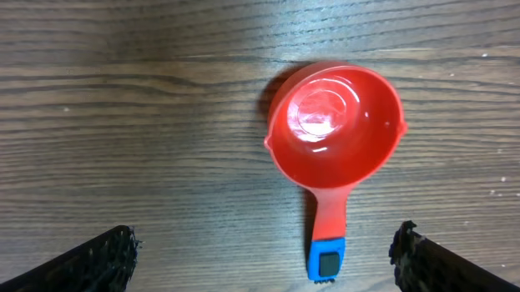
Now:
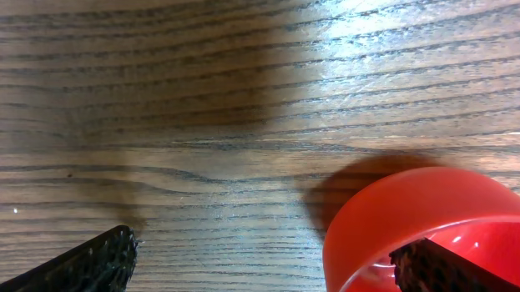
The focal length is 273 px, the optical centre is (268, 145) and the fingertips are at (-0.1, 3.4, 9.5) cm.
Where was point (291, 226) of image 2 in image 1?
[249, 119]
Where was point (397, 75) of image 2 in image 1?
[306, 12]
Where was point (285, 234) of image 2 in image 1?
[246, 125]
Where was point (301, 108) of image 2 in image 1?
[251, 34]
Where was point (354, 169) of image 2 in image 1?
[286, 75]
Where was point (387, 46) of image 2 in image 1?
out of view
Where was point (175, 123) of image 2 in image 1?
[174, 44]
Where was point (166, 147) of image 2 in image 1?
[168, 61]
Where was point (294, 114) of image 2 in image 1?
[246, 38]
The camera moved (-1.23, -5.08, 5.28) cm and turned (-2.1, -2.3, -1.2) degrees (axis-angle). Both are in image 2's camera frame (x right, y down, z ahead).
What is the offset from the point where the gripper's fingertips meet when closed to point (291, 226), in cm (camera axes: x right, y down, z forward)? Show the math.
Same point in image 1: (249, 119)
Lens distortion: small
Without the rotation = (249, 119) rotated by (2.1, 2.3, 1.2) degrees = (261, 109)
Disparity in y = 109 − 226 = -117 px
Pixels from centre = 109 − 145 = -36 px
Depth = (focal length × move down − pixels from centre × move ahead) / disparity = (273 × (-5.08) − (-36) × 5.28) / (-117) = (-1386.84 − (-190.08)) / (-117) = -1196.76 / (-117) = 10.2 cm
Right of the camera = (x − centre x) × depth / focal length = (291 − 268) × 10.2 / 273 = 0.9 cm
Down from the camera = (y − centre y) × depth / focal length = (226 − 145) × 10.2 / 273 = 3.0 cm
From the fingertips = (right, down, depth) − fingertips = (0.9, 3.0, 10.2) − (-0.1, 3.4, 9.5) = (1.0, -0.4, 0.7) cm
Between the fingers? maybe
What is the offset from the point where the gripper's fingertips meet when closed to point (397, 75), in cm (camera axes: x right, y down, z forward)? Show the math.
Same point in image 1: (306, 12)
Lens distortion: small
Without the rotation = (306, 12) rotated by (2.1, 2.3, 1.2) degrees = (321, -1)
Disparity in x = 321 − 397 = -76 px
Pixels from centre = 321 − 268 = 53 px
Depth = (focal length × move right − pixels from centre × move ahead) / disparity = (273 × (-1.23) − 53 × 5.28) / (-76) = (-335.79 − 279.84) / (-76) = -615.63 / (-76) = 8.1 cm
Right of the camera = (x − centre x) × depth / focal length = (397 − 268) × 8.1 / 273 = 3.8 cm
Down from the camera = (y − centre y) × depth / focal length = (75 − 145) × 8.1 / 273 = -2.1 cm
From the fingertips = (right, down, depth) − fingertips = (3.8, -2.1, 8.1) − (-0.1, 3.4, 9.5) = (3.9, -5.5, -1.4) cm
Between the fingers? no
